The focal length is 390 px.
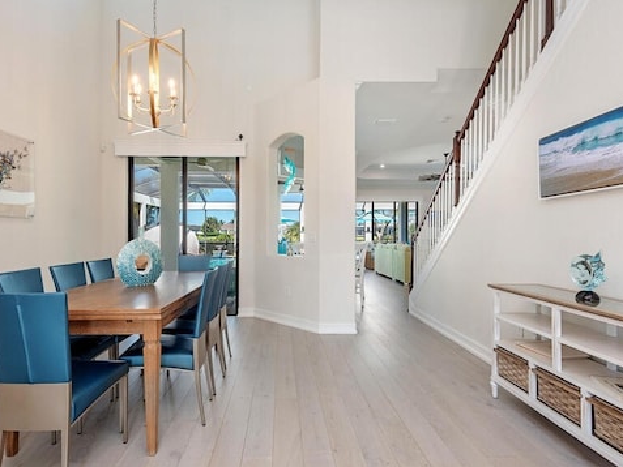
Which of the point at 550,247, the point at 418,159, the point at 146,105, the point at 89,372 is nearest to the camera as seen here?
the point at 89,372

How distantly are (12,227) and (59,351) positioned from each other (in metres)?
2.67

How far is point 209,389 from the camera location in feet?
9.02

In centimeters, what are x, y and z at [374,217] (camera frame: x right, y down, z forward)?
(232, -61, 1505)

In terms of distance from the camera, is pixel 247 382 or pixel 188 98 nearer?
pixel 247 382

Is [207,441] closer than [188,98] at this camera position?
Yes

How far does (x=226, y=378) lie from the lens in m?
3.10

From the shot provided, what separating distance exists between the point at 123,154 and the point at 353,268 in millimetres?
3517

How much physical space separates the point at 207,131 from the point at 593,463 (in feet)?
17.1

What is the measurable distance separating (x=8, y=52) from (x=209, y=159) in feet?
8.55

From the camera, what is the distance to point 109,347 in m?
2.85

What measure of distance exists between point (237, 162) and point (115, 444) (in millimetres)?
4143

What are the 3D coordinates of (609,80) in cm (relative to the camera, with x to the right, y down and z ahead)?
(174, -90, 245)

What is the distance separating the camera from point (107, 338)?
2.81 metres

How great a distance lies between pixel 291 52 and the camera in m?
5.56

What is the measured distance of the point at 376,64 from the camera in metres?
4.73

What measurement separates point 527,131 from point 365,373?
2339mm

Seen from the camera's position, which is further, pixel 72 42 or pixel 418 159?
pixel 418 159

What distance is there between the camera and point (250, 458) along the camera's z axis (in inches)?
79.1

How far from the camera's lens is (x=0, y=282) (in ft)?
7.45

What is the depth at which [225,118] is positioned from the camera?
5.54m

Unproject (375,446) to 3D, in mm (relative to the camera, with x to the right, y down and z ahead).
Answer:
(344, 1174, 2159)

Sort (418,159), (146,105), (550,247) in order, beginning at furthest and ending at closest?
(418,159)
(146,105)
(550,247)
